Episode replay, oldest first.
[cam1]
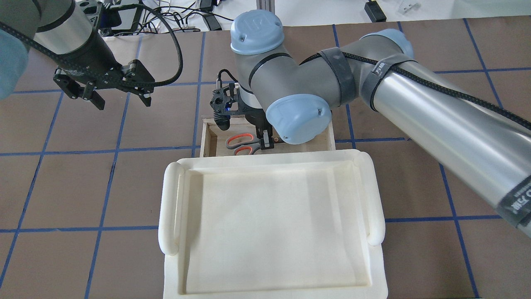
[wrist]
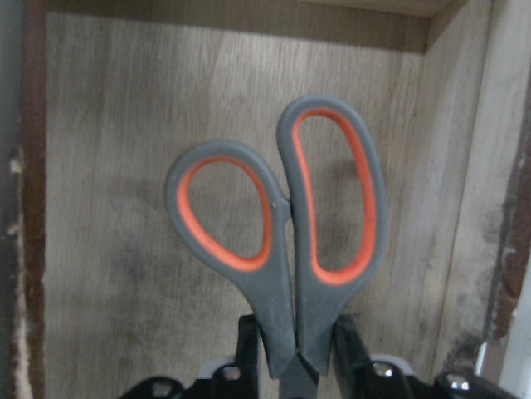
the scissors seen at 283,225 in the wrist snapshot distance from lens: 14.1 centimeters
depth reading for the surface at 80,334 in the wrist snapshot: 19.9 centimeters
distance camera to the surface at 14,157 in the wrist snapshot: 10.8 centimeters
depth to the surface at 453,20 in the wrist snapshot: 16.2 centimeters
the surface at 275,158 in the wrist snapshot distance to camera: 18.7 centimeters
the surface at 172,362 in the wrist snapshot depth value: 20.1 centimeters
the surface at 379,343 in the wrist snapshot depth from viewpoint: 20.1 centimeters
